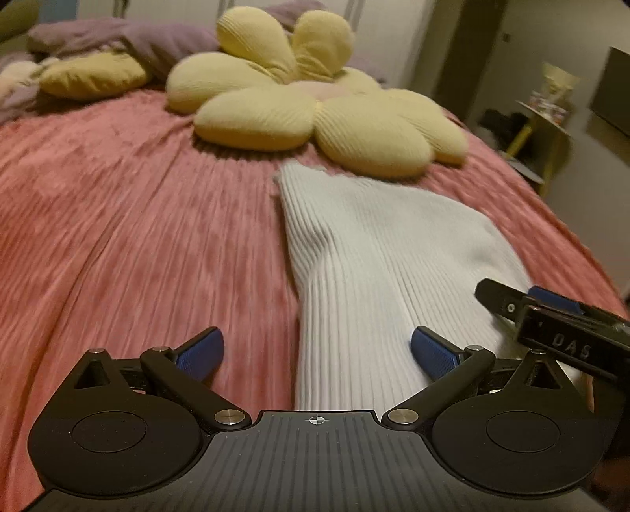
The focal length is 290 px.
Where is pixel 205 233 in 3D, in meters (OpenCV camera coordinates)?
(-0.085, -0.021, 0.215)

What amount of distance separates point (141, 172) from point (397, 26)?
216.4 cm

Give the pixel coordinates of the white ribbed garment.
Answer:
[378,251]

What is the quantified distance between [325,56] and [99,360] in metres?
0.631

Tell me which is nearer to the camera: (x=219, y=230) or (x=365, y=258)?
(x=365, y=258)

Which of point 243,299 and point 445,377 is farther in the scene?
point 243,299

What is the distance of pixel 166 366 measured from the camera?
0.081 m

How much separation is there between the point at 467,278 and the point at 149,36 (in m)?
0.740

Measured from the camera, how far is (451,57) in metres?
2.984

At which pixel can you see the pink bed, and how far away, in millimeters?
[118,243], 188 millimeters

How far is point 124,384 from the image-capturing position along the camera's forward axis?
0.213 ft

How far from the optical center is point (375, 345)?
0.448 feet

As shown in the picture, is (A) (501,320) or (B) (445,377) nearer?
(B) (445,377)

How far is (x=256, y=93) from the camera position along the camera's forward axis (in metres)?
0.324

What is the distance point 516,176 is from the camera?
509 millimetres

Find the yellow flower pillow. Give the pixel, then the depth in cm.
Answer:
(315,110), 36.4 cm

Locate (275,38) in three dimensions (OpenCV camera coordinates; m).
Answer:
(-0.077, -0.429, 0.445)

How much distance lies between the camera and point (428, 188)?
0.346m

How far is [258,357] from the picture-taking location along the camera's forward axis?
15.6 centimetres

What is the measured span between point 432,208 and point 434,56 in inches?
164.38
